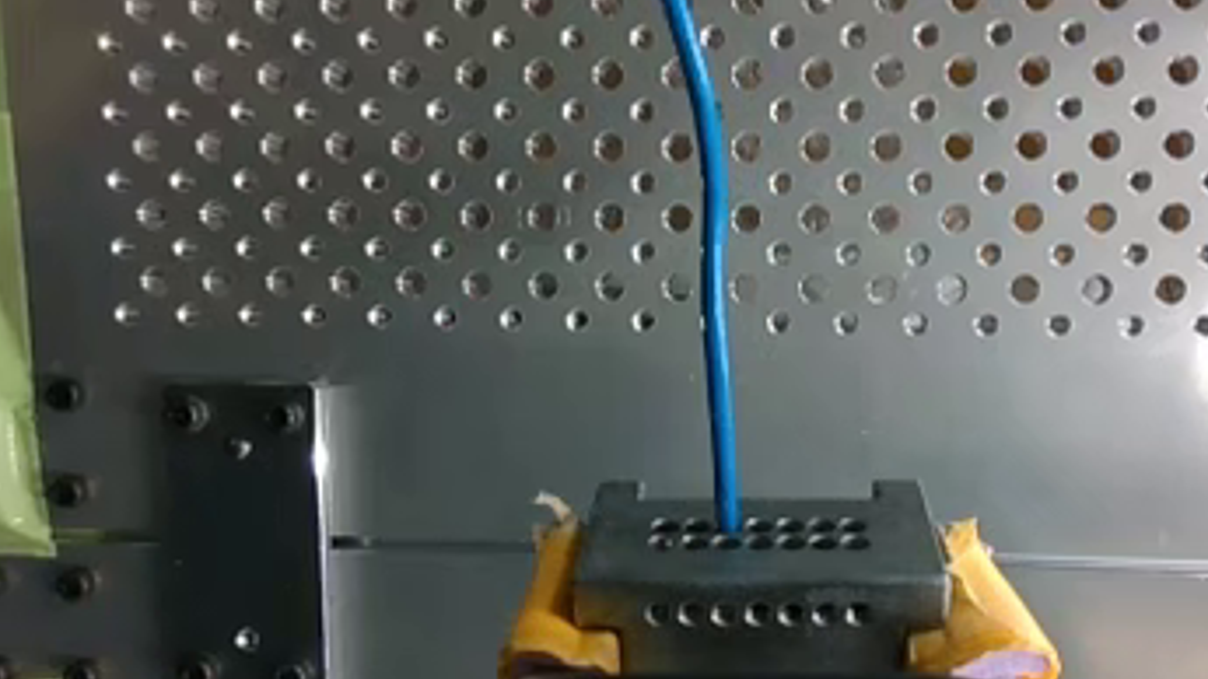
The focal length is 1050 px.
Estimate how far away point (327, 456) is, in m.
0.323
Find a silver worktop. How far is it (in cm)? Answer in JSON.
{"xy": [1132, 176], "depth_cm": 29.7}
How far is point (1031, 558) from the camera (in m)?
0.310
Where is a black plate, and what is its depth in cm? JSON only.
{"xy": [239, 544], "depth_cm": 32.5}
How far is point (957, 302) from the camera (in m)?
0.304
